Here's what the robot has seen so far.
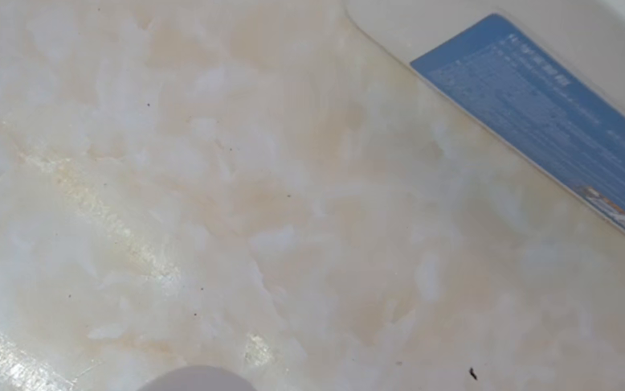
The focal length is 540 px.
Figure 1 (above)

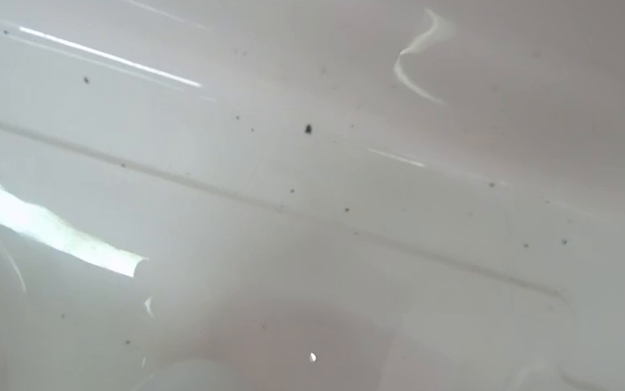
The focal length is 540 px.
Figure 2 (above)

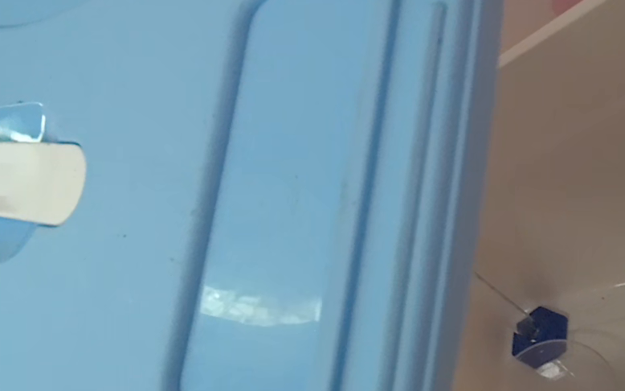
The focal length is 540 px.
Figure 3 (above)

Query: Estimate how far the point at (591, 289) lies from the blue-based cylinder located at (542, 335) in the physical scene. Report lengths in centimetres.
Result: Around 4.4 cm.
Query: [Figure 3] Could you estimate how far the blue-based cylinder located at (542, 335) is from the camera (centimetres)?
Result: Around 38.4 cm.
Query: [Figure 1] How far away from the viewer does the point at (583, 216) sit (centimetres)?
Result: Around 31.3 cm.
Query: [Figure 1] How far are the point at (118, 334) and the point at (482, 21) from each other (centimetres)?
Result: Around 21.7 cm.
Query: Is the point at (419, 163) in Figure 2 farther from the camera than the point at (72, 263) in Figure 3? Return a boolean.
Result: False
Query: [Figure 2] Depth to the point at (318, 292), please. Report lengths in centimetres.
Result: Around 13.1 cm.
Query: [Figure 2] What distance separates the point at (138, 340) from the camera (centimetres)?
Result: Around 12.6 cm.
